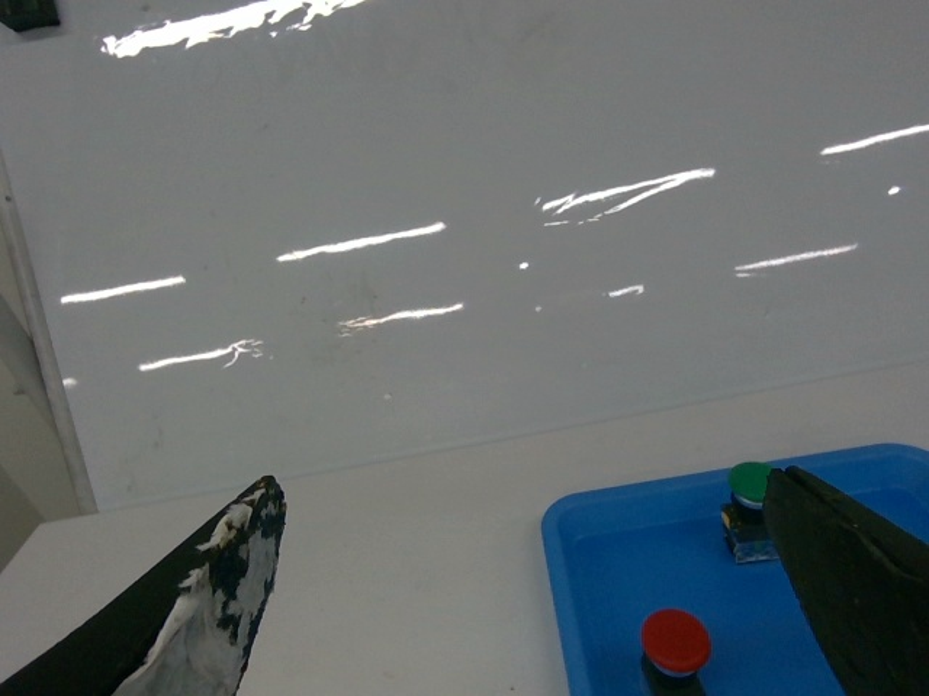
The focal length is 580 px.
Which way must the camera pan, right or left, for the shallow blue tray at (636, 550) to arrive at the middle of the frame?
right
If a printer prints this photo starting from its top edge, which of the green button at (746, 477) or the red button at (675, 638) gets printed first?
the green button
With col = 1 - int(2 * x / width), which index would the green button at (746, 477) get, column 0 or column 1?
column 0
